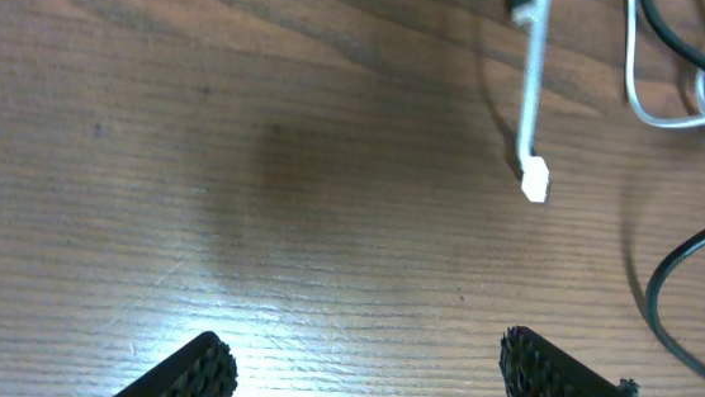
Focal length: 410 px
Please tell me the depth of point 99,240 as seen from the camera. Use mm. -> Depth: 143 millimeters.
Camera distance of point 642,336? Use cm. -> About 18.2 centimeters from the camera.
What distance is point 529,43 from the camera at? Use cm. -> 17.0 centimeters.
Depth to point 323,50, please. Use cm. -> 15.5 centimeters, roughly.
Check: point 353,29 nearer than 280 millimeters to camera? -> yep
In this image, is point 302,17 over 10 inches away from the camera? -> nope
